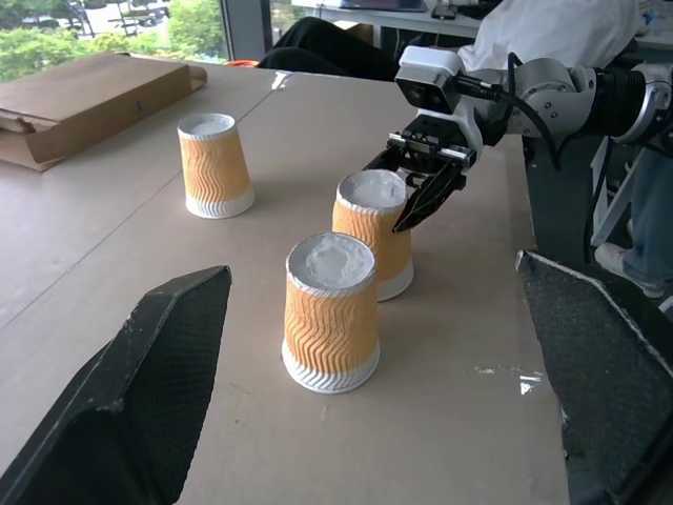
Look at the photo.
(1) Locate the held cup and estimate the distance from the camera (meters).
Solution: (374, 231), 0.30 m
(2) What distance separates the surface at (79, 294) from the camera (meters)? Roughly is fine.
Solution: approx. 0.34 m
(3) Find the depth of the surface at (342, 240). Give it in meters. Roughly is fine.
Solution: approx. 0.27 m
